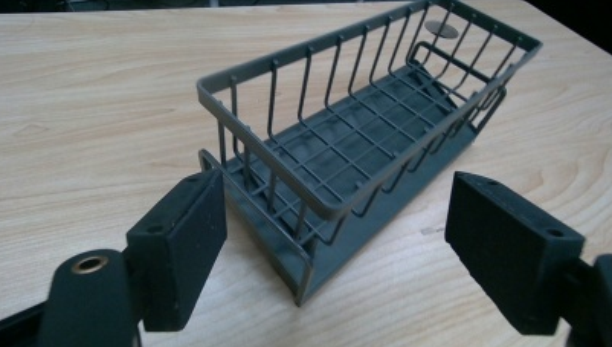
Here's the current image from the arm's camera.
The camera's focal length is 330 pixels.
What's the depth to the spot at pixel (603, 54)?
0.498 meters
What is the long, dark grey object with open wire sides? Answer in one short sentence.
It is a wire basket with a tray at the bottom.
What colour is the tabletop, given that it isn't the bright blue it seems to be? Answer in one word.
Beige
How far do you reckon the basket seen at (363, 142) is from the spot at pixel (165, 46)?
0.232 meters
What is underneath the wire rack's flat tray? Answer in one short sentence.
A table with a wood-grain top is underneath it.
i need the depth for the spot at pixel (391, 300)
0.211 meters
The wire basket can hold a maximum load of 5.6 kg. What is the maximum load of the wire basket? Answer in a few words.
5.6 kg
Work out whether the spot at pixel (495, 6) or the basket seen at (363, 142) is the more distant one.
The spot at pixel (495, 6)
